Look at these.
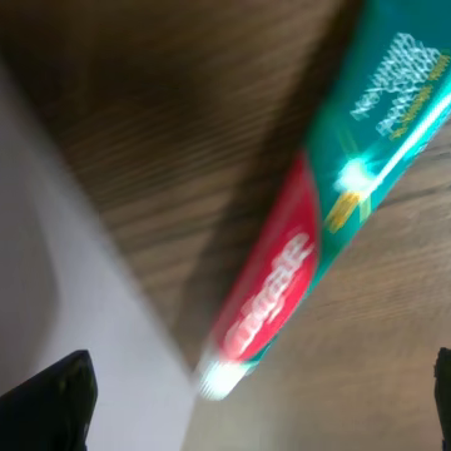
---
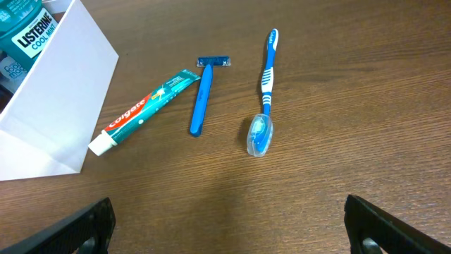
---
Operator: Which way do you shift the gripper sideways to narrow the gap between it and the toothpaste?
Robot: left
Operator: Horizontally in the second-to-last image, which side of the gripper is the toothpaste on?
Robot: right
